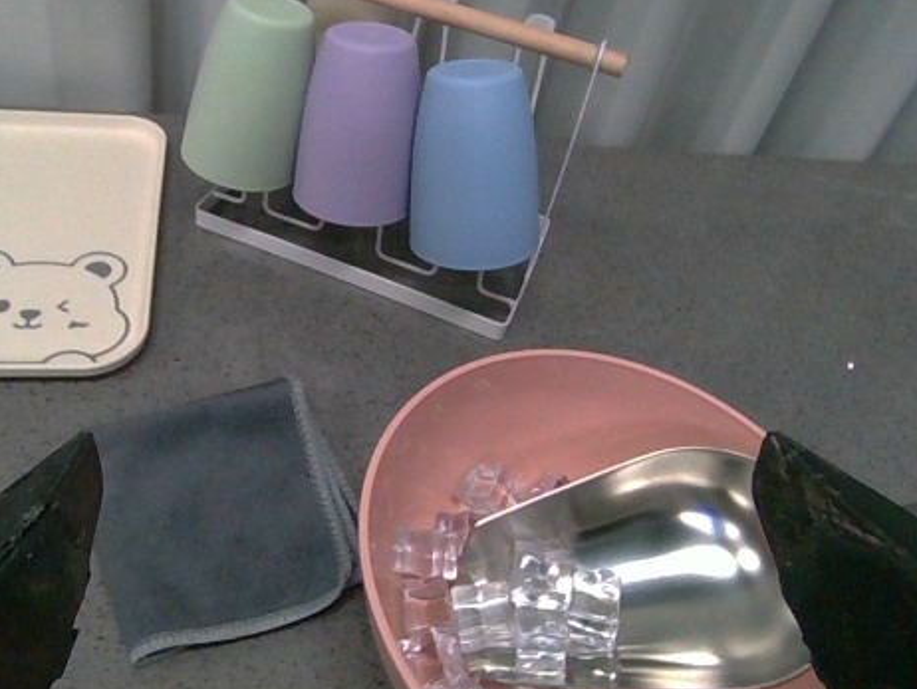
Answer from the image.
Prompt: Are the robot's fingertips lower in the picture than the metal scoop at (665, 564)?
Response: No.

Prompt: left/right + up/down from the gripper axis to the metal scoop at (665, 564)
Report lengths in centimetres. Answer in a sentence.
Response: To center the metal scoop at (665, 564) on the tool axis, the gripper moves 11.6 centimetres right and 18.4 centimetres down.

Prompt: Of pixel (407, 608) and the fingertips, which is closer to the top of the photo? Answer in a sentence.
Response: The fingertips are closer to the top edge than pixel (407, 608).

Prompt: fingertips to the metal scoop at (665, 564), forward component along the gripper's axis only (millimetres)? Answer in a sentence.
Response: Counting only the direction the gripper points, the metal scoop at (665, 564) is ahead of the jaw tips by 136 millimetres.

